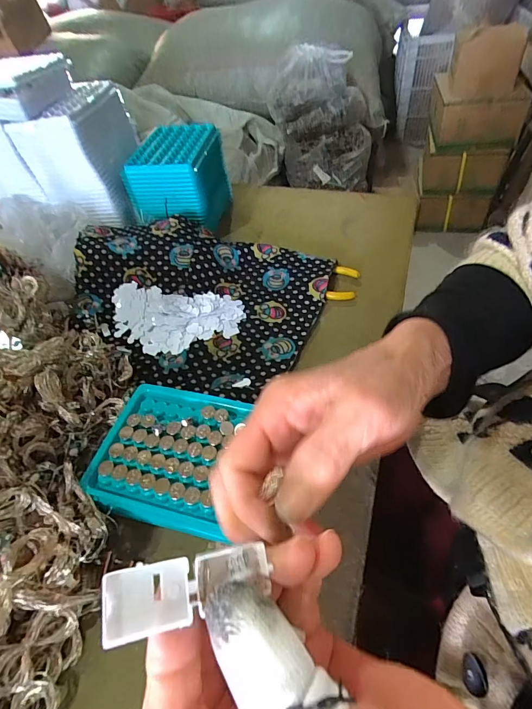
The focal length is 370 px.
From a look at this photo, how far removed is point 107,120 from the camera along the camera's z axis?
0.47m

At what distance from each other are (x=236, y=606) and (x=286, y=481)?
0.05 metres

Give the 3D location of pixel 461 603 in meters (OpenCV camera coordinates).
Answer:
(0.130, 0.166, 0.249)

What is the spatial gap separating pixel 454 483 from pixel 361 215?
0.37 meters

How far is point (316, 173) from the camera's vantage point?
4.877 feet

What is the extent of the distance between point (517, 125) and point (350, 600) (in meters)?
1.81

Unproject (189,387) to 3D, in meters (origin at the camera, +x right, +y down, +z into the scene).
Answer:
(-0.072, 0.031, 0.352)

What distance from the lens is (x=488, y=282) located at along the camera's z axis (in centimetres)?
27.8

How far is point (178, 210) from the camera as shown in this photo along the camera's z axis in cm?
47.5

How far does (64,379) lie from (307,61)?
155.9 centimetres

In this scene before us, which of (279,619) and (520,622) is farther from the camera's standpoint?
(520,622)

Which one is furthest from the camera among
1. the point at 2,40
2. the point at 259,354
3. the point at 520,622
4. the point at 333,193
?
the point at 2,40

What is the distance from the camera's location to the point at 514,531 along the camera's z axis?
0.19m

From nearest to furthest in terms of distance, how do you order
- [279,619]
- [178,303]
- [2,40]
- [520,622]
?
1. [279,619]
2. [520,622]
3. [178,303]
4. [2,40]

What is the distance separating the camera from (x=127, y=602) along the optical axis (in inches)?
4.71

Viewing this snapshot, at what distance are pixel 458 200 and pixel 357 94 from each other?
608mm

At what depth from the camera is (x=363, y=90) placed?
5.125 feet

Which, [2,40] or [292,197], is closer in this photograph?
[292,197]

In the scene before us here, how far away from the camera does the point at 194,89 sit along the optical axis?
174.1 cm

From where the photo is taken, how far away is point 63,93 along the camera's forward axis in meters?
0.43

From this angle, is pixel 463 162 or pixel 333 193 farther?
pixel 463 162

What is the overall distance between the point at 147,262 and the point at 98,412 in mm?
191

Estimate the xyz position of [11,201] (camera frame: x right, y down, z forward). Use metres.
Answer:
(-0.328, -0.197, 0.483)
